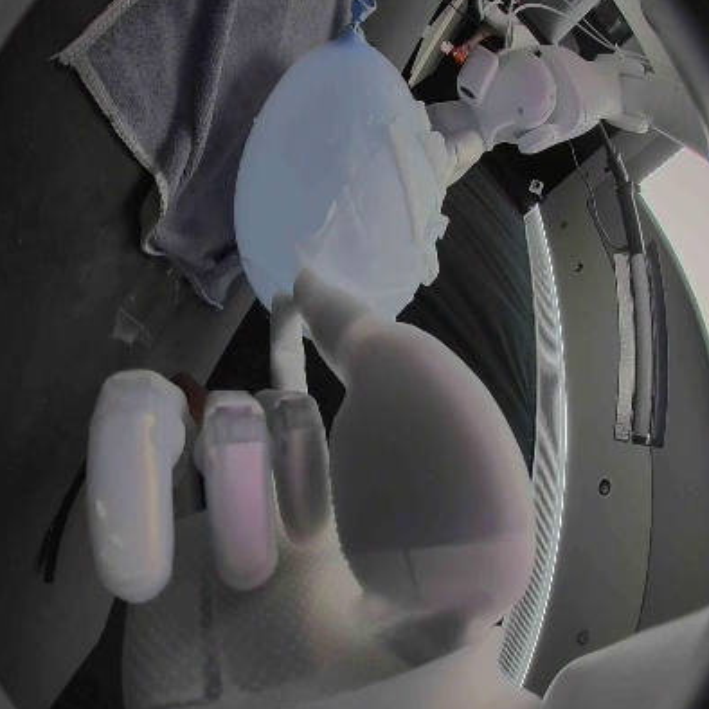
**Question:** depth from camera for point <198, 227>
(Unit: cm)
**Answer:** 14.7

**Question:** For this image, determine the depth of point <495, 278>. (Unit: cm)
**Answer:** 150.5

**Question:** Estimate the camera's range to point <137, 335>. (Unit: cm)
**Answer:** 14.0

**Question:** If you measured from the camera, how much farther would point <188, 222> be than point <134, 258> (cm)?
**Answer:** 2.6

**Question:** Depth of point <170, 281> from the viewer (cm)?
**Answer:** 15.5

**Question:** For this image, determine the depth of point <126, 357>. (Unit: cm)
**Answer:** 13.5

